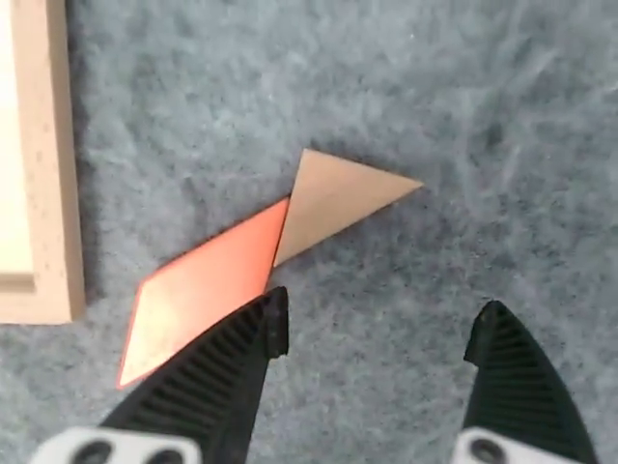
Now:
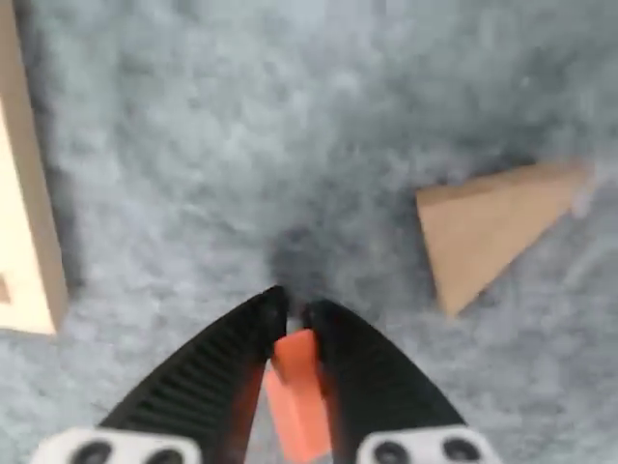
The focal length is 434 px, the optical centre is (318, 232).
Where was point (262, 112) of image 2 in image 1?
[240, 94]
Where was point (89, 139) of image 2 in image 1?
[111, 135]
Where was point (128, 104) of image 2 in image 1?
[142, 102]
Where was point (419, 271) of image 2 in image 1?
[382, 214]
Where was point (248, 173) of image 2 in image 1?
[234, 146]
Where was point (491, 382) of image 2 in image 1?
hidden
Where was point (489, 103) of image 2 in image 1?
[397, 63]
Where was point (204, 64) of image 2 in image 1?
[196, 64]
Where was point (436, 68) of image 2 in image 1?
[356, 43]
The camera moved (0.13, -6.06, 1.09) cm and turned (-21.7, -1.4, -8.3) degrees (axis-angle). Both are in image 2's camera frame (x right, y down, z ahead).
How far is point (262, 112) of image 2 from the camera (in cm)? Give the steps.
In image 1: (240, 94)
Lens distortion: small
Corrected for the turn = (240, 94) rotated by (21.7, 1.4, 8.3) degrees = (273, -135)
Parallax in y = -135 - 112 = -247 px
Pixels from centre = -135 - 232 = -367 px
Depth = (focal length × move down - pixels from centre × move ahead) / parallax = (434 × (-6.06) - (-367) × 1.09) / (-247) = (-2630.04 - (-400.03)) / (-247) = -2230.01 / (-247) = 9.0 cm
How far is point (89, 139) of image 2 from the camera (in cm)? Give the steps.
In image 1: (111, 135)
Lens distortion: small
Corrected for the turn = (111, 135) rotated by (21.7, 1.4, 8.3) degrees = (117, -98)
Parallax in y = -98 - 139 = -237 px
Pixels from centre = -98 - 232 = -330 px
Depth = (focal length × move down - pixels from centre × move ahead) / parallax = (434 × (-6.06) - (-330) × 1.09) / (-237) = (-2630.04 - (-359.7)) / (-237) = -2270.34 / (-237) = 9.6 cm
